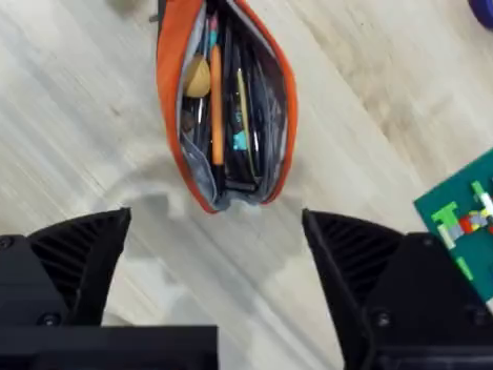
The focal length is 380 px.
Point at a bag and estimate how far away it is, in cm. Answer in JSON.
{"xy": [170, 74], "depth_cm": 31.1}
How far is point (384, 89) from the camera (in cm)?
42.7
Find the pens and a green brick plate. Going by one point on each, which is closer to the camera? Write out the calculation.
Pens: pixel (216, 101), depth ~ 37.1 cm
Green brick plate: pixel (487, 214), depth ~ 43.9 cm
Depths: 37.1 < 43.9
Answer: pens
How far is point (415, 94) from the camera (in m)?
0.433
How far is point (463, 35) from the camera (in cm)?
43.1
